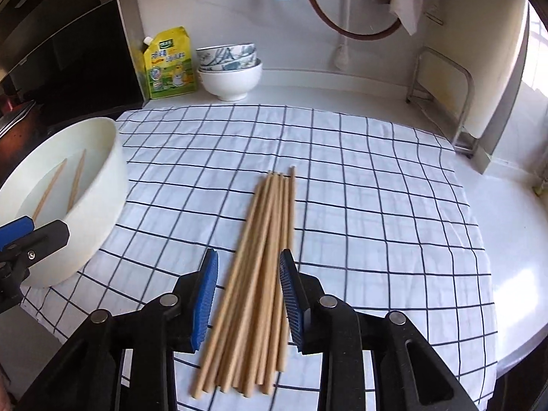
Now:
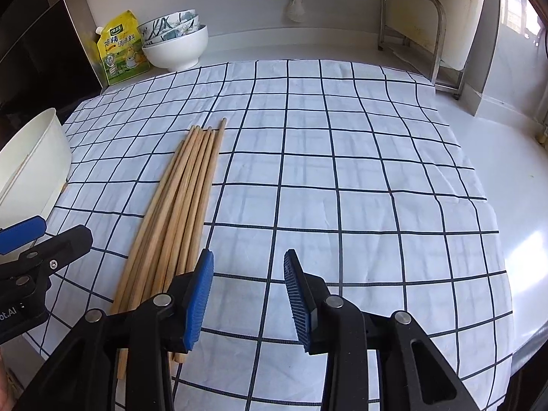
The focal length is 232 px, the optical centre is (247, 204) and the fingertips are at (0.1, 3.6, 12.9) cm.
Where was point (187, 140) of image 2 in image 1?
[268, 184]
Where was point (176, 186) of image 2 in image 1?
[267, 228]
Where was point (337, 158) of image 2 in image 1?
[384, 215]
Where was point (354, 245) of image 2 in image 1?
[397, 283]
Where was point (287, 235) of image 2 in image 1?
[353, 274]
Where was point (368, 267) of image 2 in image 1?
[406, 298]
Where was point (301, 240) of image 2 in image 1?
[363, 278]
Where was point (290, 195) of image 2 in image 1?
[355, 244]
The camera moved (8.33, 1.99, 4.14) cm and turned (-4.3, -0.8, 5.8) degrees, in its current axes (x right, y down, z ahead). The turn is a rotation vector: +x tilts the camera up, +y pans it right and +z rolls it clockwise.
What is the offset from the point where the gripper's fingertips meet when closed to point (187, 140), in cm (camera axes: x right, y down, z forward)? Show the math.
In image 1: (268, 184)
Lens distortion: small
Corrected for the turn = (268, 184) rotated by (4.3, 0.8, -5.8) degrees = (268, 164)
Disparity in x = 268 - 187 = 81 px
Pixels from centre = 268 - 247 = 21 px
Depth = (focal length × move right - pixels from centre × move ahead) / disparity = (232 × 8.33 - 21 × 4.14) / 81 = (1932.56 - 86.94) / 81 = 1845.62 / 81 = 22.8 cm
Right of the camera ≈ -6.2 cm
Down from the camera ≈ -6.6 cm
Offset = (right, down, depth) - fingertips = (-6.2, -6.6, 22.8) - (0.1, 3.6, 12.9) = (-6.3, -10.2, 9.9) cm
Between the fingers? no
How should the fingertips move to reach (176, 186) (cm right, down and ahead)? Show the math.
In image 1: (267, 228)
Lens distortion: small
Corrected for the turn = (267, 228) rotated by (4.3, 0.8, -5.8) degrees = (272, 208)
Disparity in x = 272 - 176 = 96 px
Pixels from centre = 272 - 247 = 25 px
Depth = (focal length × move right - pixels from centre × move ahead) / disparity = (232 × 8.33 - 25 × 4.14) / 96 = (1932.56 - 103.5) / 96 = 1829.06 / 96 = 19.1 cm
Right of the camera ≈ -6.0 cm
Down from the camera ≈ -1.5 cm
Offset = (right, down, depth) - fingertips = (-6.0, -1.5, 19.1) - (0.1, 3.6, 12.9) = (-6.1, -5.1, 6.2) cm
Between the fingers? no
